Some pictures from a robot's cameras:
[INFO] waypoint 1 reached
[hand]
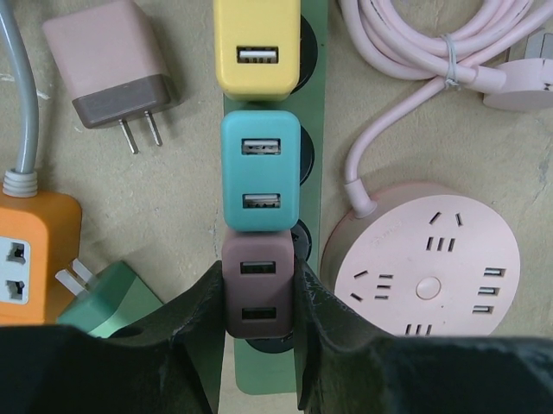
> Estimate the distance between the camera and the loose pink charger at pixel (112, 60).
About 13.9 centimetres from the camera.
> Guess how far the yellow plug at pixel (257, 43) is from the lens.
It's about 9.7 centimetres away.
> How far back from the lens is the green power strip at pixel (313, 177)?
Around 16.0 centimetres.
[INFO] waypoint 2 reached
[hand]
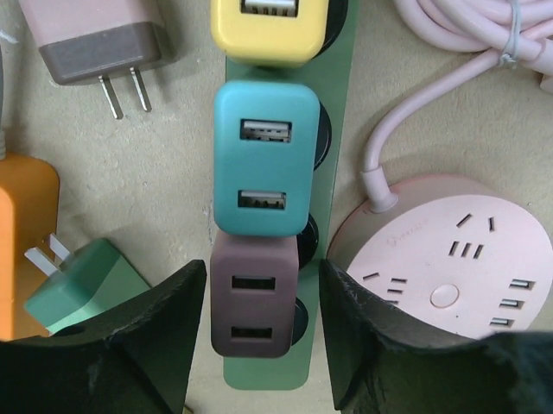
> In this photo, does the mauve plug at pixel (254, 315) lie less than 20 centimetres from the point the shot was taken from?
yes
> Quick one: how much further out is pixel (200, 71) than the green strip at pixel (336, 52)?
Pixel (200, 71) sits 2.5 centimetres further back.
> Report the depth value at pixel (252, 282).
Roughly 9.9 centimetres from the viewpoint.
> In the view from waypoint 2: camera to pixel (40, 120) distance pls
Approximately 14.8 centimetres.
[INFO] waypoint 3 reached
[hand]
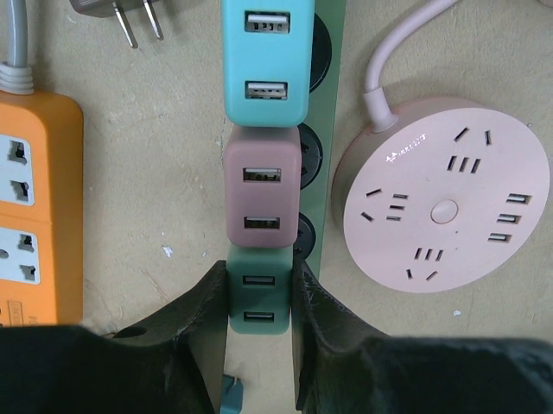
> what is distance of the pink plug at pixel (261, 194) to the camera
11.3 centimetres.
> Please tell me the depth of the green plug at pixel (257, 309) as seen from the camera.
Somewhere near 13.5 centimetres.
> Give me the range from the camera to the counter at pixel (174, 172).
Roughly 18.9 centimetres from the viewpoint.
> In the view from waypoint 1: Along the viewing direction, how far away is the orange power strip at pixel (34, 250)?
Looks like 15.4 centimetres.
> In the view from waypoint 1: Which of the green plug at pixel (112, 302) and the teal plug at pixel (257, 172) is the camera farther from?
The green plug lies farther out.
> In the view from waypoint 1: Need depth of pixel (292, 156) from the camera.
It's 10.8 centimetres away.
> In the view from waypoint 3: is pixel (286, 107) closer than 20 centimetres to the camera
yes
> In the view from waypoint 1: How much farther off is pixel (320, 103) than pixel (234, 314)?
It's 6.6 centimetres farther away.
